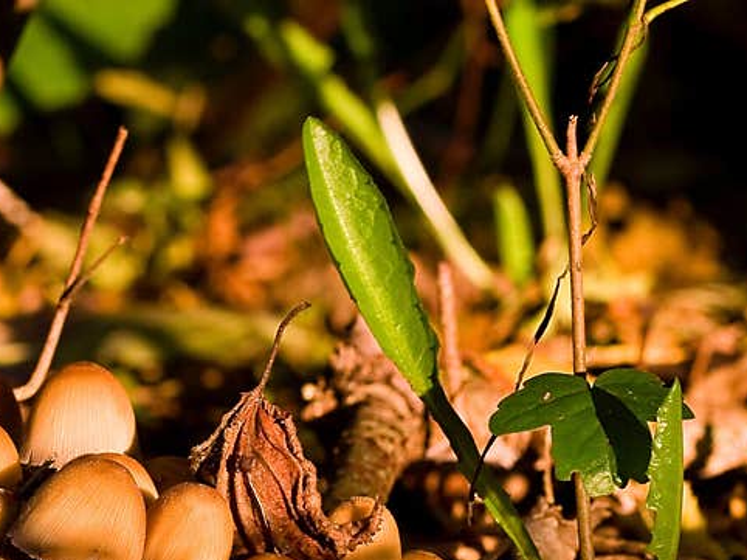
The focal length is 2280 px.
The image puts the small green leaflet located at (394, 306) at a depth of 51.4 cm.
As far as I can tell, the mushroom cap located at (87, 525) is 46.5 cm from the camera.
